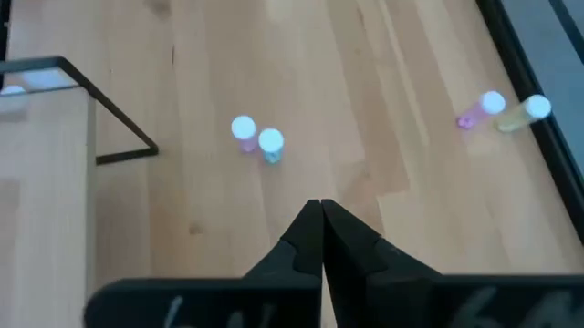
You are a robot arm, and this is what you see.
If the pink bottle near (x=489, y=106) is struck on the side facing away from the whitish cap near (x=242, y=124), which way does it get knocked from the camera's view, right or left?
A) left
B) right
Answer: A) left
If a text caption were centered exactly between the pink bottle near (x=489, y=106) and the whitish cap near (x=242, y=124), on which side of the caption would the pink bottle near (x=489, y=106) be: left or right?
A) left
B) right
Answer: B) right
